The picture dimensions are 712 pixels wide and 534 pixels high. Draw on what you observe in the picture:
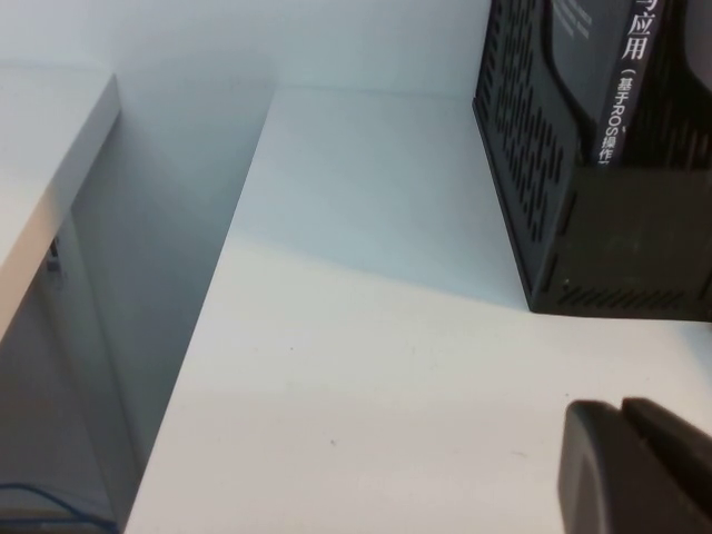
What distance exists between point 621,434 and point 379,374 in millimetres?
235

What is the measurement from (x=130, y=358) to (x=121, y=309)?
8.4 centimetres

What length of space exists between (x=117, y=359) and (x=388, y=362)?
609 mm

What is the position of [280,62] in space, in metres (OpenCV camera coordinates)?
(-0.062, -0.185, 0.585)

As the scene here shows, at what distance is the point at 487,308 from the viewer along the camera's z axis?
36.9 cm

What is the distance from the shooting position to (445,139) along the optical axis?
1.737ft

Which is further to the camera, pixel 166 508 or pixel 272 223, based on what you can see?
pixel 272 223

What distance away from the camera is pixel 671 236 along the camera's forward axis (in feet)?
1.150

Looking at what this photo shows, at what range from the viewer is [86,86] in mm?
582

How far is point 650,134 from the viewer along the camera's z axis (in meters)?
0.433

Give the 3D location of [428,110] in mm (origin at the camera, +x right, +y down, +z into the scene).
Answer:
(65, -139, 566)

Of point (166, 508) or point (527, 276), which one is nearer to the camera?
point (166, 508)

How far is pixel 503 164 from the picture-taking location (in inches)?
18.39

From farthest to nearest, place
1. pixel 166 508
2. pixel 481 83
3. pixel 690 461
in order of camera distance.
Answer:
pixel 481 83, pixel 166 508, pixel 690 461

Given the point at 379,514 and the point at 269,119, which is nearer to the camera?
the point at 379,514

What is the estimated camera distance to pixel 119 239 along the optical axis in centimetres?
72.0

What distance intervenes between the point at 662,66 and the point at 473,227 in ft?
0.495

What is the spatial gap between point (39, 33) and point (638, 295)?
0.523m

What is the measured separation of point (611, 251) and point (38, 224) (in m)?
0.356

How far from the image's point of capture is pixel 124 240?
72.1 centimetres

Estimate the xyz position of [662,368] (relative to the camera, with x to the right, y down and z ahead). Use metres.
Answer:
(0.154, 0.046, 0.336)

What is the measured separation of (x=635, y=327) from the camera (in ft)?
1.176

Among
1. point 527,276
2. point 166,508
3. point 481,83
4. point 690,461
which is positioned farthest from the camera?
point 481,83
